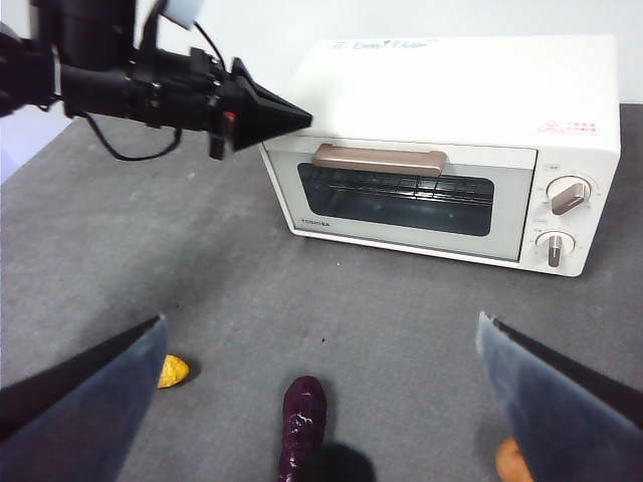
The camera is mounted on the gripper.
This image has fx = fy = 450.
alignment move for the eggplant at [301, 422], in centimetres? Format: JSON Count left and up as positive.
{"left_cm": 2.6, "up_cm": -25.3}
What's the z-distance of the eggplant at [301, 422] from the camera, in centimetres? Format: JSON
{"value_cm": 44.2}
